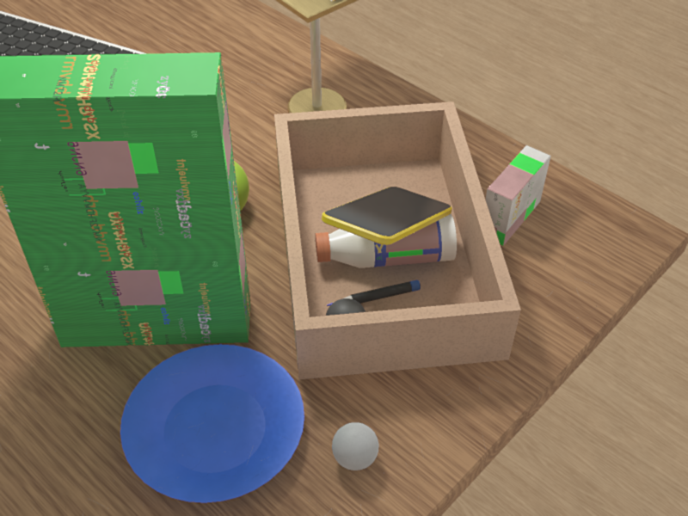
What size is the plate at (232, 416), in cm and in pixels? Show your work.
Physical size ≈ 15.7 cm
Edges: (125, 452), (299, 394)
Size in pixels = √((299 - 125)² + (452 - 394)²) = 183 px
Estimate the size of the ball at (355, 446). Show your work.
Physical size ≈ 3.9 cm
Edges: (355, 422), (355, 469)
Size in pixels = 469 - 422 = 47 px
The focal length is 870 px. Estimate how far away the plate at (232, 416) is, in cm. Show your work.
Depth = focal length × physical size / size in pixels = 870 × 15.7 / 183 = 74.6 cm
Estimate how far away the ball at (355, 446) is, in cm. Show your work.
Depth = focal length × physical size / size in pixels = 870 × 3.9 / 47 = 72.2 cm
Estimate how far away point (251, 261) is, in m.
0.914
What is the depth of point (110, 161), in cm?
66.8
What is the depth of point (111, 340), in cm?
83.2
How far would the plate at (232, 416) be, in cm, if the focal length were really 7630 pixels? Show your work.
Depth = focal length × physical size / size in pixels = 7630 × 15.7 / 183 = 654.6 cm
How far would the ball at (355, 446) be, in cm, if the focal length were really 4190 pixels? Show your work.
Depth = focal length × physical size / size in pixels = 4190 × 3.9 / 47 = 347.7 cm
